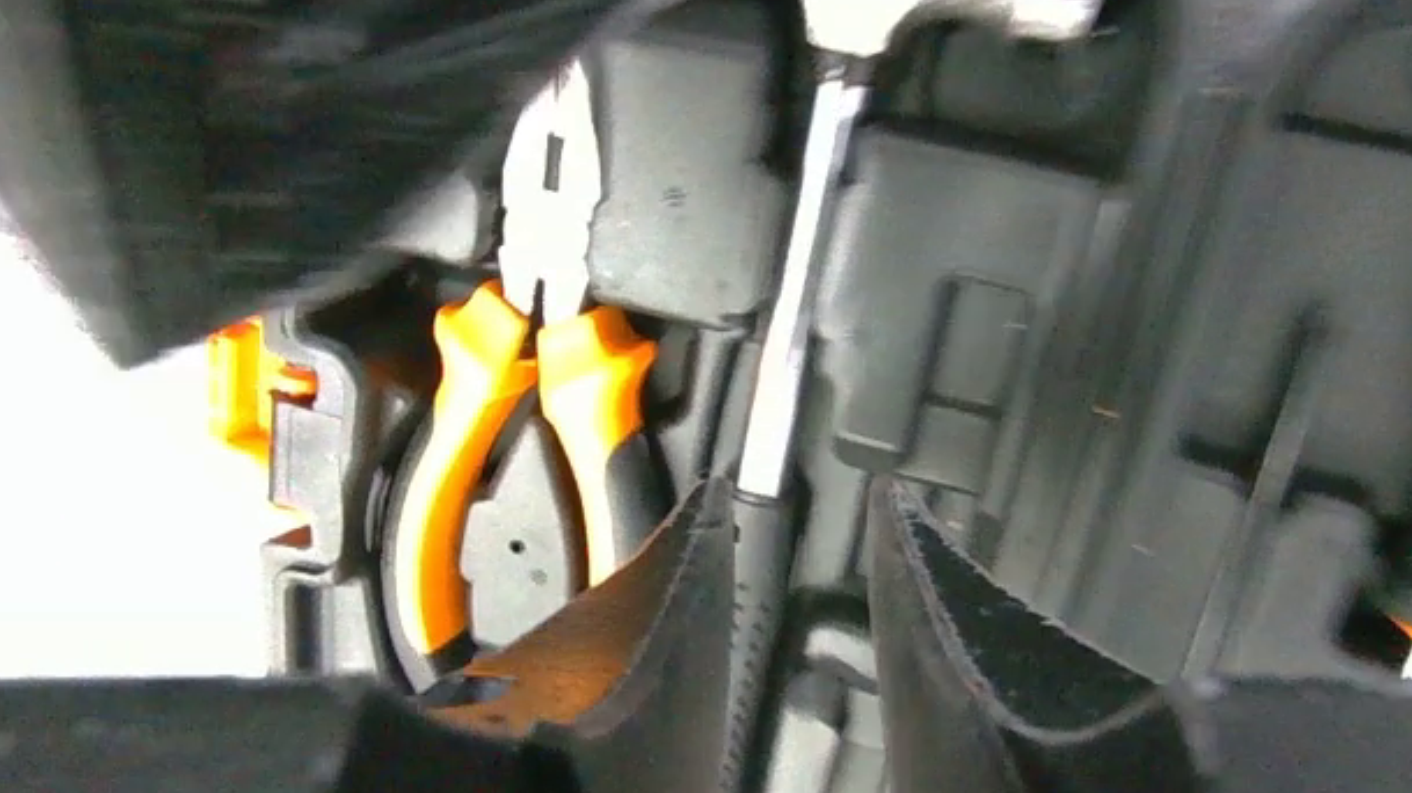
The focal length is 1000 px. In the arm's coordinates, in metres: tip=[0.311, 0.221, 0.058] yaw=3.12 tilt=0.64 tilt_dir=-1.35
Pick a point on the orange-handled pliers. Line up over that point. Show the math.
Orange-handled pliers: at (587, 367)
Spot straight below the gripper: (834, 439)
Offset right in the image ≈ -0.045 m
Offset up in the image ≈ 0.012 m
Image right, in the arm's axes = (cos(yaw), sin(yaw)) = (cos(3.12), sin(3.12)) = (-1.000, 0.022)
Image up, in the arm's axes = (-sin(yaw), cos(yaw)) = (-0.022, -1.000)
Move = offset right × image right + offset up × image up = -0.045 × (-1.000, 0.022) + 0.012 × (-0.022, -1.000) = (0.045, -0.013) m
Goal = tip + move = (0.311, 0.221) + (0.045, -0.013) = (0.356, 0.208) m
Distance to move = √(0.045² + (-0.013)²) = 0.047 m
Lined up before the move (within 0.02 m)? 0.047 ≥ 0.02, so no
